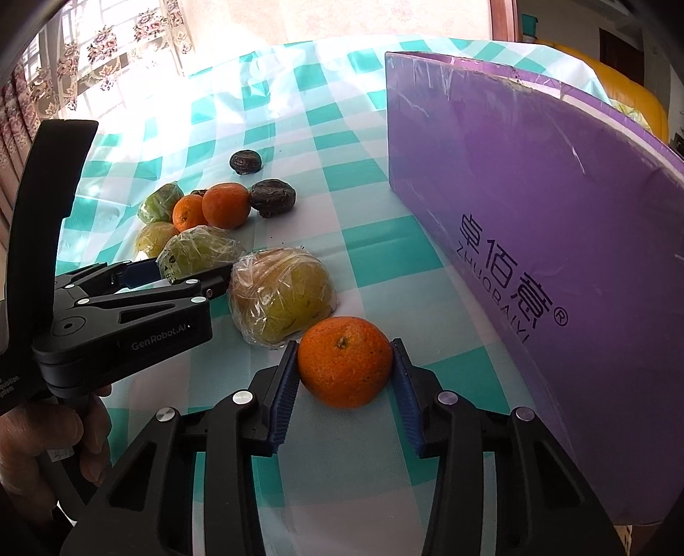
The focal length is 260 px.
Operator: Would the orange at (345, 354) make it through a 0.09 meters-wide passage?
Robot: Yes.
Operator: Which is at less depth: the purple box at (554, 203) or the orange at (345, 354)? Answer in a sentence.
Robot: Comparing how far the purple box at (554, 203) and the orange at (345, 354) are from the camera, the nearer is the purple box.
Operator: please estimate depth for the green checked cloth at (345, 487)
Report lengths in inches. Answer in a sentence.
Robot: In camera coordinates, the green checked cloth at (345, 487) has a depth of 3.6 inches.
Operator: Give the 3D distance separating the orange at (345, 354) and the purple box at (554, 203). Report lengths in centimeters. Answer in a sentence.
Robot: The straight-line distance between the orange at (345, 354) and the purple box at (554, 203) is 8.9 centimeters.
